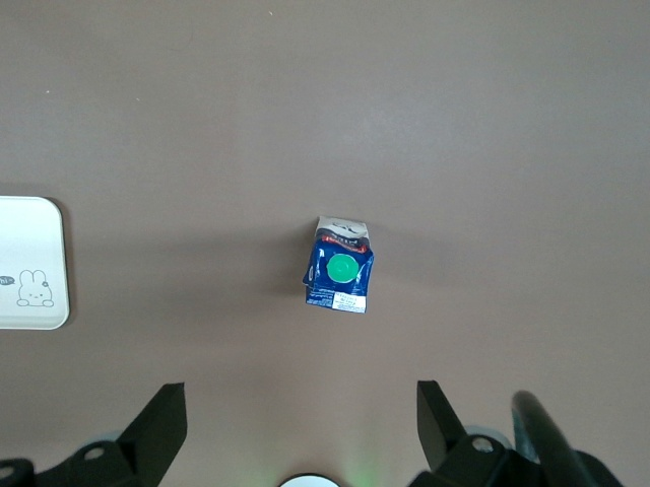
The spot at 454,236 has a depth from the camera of twenty-five inches.
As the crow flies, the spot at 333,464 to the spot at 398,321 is twelve inches.
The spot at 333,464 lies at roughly twenty-eight inches from the camera.
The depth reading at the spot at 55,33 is twenty-three inches.
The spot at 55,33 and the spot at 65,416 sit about twenty-five inches from each other.
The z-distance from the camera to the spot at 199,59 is twenty-three inches.
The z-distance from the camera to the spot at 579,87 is twenty-four inches.
